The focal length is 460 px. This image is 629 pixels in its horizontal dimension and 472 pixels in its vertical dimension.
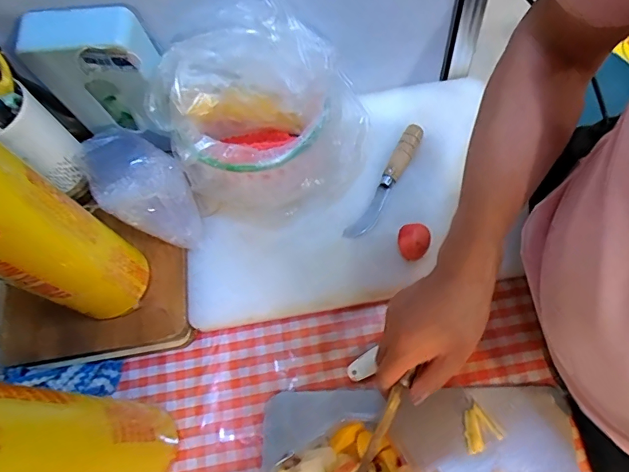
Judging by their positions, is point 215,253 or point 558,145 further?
point 215,253

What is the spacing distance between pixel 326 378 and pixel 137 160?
34.0 cm

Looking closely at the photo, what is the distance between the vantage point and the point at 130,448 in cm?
42.9

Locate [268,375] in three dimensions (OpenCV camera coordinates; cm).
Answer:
(-5.5, 16.8, 55.4)

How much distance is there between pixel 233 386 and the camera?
55.4cm

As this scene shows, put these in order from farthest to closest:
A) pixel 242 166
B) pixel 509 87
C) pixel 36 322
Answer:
pixel 36 322
pixel 242 166
pixel 509 87

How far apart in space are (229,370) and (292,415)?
0.096 meters

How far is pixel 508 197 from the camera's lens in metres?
0.389

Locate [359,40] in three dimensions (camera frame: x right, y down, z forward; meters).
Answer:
(0.058, -0.246, 0.572)

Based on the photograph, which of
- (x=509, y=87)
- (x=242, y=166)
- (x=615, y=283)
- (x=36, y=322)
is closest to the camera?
(x=615, y=283)

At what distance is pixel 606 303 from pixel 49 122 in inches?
23.10

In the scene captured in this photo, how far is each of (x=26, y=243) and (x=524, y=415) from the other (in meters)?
0.523

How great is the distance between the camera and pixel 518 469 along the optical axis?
479 mm

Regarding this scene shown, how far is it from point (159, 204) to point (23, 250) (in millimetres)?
171

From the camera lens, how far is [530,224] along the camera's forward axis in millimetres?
465

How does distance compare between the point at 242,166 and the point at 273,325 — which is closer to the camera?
the point at 242,166

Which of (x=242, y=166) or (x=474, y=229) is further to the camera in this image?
(x=242, y=166)

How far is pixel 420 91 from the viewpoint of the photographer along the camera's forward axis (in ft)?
2.179

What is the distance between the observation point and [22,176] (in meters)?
0.378

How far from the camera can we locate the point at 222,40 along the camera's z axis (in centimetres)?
52.5

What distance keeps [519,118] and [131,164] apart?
42.4 centimetres

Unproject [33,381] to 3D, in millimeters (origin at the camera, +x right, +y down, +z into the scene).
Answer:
(-312, 162, 534)

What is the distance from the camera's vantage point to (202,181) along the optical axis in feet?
1.754
